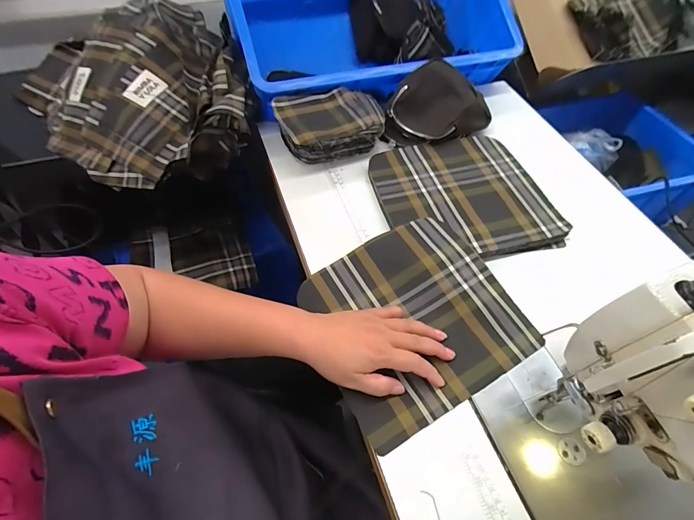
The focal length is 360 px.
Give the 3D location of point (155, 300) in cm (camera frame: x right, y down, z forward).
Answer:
(-21.0, 4.4, 39.1)

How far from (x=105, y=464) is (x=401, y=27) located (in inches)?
40.54

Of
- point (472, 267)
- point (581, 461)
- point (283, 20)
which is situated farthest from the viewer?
point (283, 20)

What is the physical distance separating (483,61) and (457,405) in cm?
64.8

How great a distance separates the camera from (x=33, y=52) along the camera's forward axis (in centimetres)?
74.1

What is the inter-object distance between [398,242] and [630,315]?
0.916 ft

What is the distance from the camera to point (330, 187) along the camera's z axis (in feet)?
1.910

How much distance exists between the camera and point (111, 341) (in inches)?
12.13

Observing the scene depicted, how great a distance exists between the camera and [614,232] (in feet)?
2.364

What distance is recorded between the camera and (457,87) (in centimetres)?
63.5

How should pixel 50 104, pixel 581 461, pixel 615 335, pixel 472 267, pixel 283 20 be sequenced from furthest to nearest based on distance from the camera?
pixel 283 20
pixel 50 104
pixel 472 267
pixel 581 461
pixel 615 335

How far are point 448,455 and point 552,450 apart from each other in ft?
0.367

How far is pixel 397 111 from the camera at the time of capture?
632 millimetres

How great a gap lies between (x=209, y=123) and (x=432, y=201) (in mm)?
350

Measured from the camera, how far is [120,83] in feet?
1.906

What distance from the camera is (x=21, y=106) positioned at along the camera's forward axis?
0.680 metres

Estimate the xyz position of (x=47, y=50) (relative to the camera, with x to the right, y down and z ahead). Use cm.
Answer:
(-61.4, -43.0, 73.2)

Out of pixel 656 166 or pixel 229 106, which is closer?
pixel 229 106

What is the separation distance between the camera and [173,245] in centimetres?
78.7

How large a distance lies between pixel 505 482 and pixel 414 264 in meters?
0.257

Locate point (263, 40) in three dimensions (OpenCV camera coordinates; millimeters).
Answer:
(-235, -615, 1003)

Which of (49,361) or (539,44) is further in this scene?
(539,44)

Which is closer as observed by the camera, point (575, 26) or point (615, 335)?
point (615, 335)
